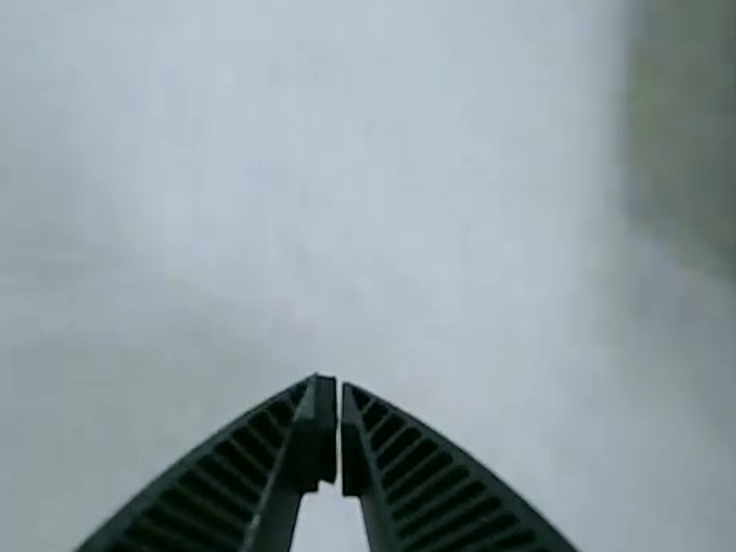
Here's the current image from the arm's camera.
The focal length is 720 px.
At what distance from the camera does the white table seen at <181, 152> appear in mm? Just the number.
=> 209
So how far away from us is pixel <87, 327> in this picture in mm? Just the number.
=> 195
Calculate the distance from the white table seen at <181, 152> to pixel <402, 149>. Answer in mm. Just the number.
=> 64
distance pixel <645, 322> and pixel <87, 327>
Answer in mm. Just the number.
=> 145
